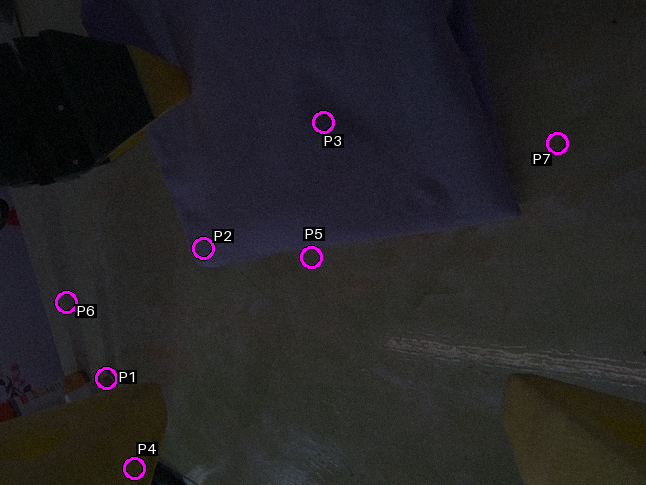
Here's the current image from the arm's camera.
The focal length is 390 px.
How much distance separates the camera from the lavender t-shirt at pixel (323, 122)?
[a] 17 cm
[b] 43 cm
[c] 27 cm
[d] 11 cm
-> a
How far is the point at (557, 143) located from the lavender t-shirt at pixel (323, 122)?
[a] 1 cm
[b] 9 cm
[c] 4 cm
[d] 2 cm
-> b
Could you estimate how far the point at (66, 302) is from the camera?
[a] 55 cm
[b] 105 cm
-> a
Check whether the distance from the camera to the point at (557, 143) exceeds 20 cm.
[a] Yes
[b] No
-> b
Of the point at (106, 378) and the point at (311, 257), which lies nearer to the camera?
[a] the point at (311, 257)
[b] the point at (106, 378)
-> a
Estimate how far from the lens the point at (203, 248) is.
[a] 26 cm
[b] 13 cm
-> a
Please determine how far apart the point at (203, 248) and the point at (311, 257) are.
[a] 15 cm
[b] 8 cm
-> b
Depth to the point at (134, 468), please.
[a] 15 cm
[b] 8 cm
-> b
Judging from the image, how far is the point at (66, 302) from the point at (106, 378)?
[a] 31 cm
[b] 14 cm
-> b
